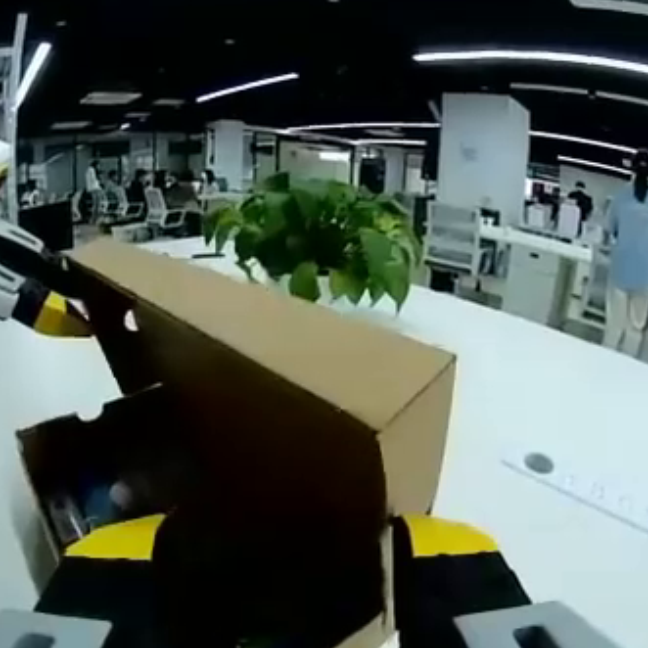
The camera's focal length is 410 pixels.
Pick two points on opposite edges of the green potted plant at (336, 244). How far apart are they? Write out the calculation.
Real size: about 35.5 cm
Edge pixels: (219, 205), (416, 271)
Size in pixels = sqrt((416 - 219)^2 + (271 - 205)^2) = 208 px
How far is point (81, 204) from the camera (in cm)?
577.5
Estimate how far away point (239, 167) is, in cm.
583.2
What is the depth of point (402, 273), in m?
0.647
